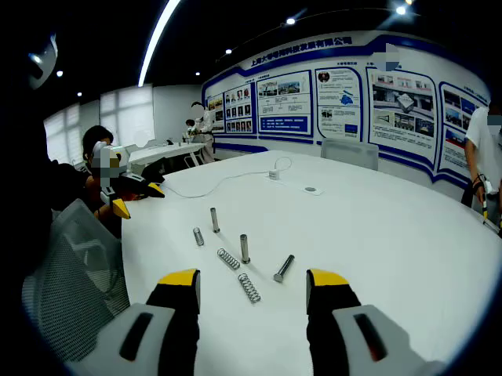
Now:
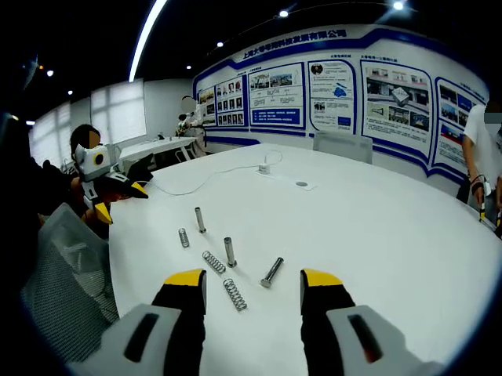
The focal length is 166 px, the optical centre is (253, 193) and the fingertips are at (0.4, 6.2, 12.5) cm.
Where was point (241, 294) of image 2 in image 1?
[255, 287]
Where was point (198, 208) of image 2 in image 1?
[213, 209]
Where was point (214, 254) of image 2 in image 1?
[229, 252]
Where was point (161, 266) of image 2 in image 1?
[175, 263]
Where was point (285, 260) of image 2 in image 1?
[296, 257]
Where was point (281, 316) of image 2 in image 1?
[290, 309]
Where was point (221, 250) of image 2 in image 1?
[235, 248]
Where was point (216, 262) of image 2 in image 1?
[230, 258]
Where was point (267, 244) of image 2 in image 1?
[279, 243]
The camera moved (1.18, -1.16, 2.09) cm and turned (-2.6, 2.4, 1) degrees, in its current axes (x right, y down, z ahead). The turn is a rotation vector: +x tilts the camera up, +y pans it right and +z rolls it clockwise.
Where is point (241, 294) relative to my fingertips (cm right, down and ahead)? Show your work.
In image 1: (255, 287)
Lens distortion: too large to triangulate
Depth by eye ~ 20.9 cm
Right of the camera ~ -1.8 cm
Down from the camera ~ 14.6 cm
Offset = (right, down, depth) - fingertips = (-1.8, 14.6, 20.9) - (0.4, 6.2, 12.5) = (-2.2, 8.4, 8.4) cm
Would closing now pinch that exact spot? no
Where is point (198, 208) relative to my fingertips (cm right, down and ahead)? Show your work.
In image 1: (213, 209)
Lens distortion: small
Corrected for the turn = (213, 209) rotated by (2.6, -2.4, -1) degrees = (206, 202)
Parallax in x = 206 - 198 = 8 px, too small to triangulate
Depth by eye ~ 32.3 cm
Right of the camera ~ -11.4 cm
Down from the camera ~ 3.1 cm
Offset = (right, down, depth) - fingertips = (-11.4, 3.1, 32.3) - (0.4, 6.2, 12.5) = (-11.8, -3.1, 19.8) cm
Would closing now pinch that exact spot? no
